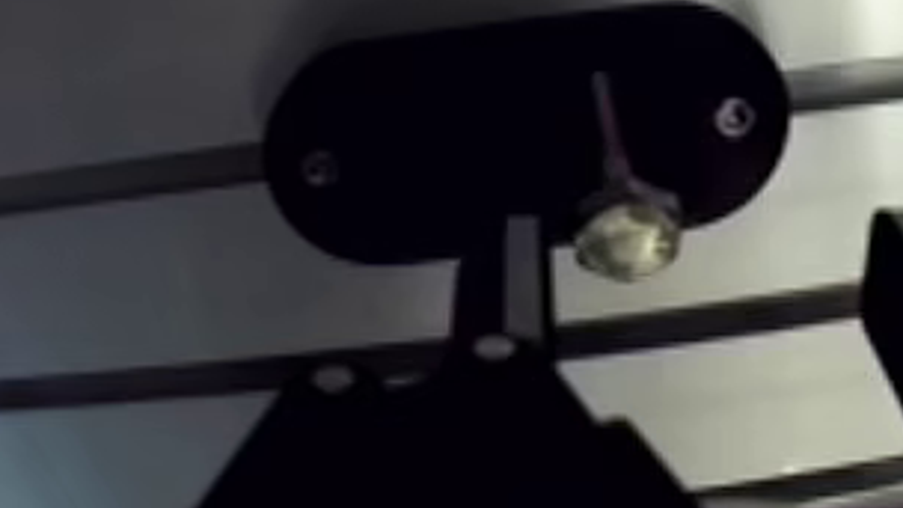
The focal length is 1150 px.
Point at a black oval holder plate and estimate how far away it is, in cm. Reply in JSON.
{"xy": [435, 135], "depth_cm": 22.0}
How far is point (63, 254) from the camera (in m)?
0.240
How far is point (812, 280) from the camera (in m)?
0.242
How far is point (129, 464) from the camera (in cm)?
25.8
